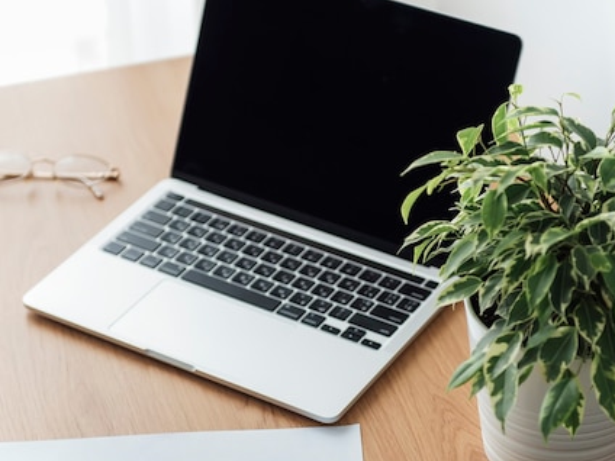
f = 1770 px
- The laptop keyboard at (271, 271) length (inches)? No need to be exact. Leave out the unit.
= 9
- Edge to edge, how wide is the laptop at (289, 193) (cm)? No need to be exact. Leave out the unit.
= 35
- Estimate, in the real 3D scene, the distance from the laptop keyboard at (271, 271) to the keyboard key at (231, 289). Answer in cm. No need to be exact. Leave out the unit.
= 4
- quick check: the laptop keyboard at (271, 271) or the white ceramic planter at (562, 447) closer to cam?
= white ceramic planter
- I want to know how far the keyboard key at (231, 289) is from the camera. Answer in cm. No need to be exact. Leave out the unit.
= 143
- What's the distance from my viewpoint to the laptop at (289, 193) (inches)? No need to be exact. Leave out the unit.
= 59
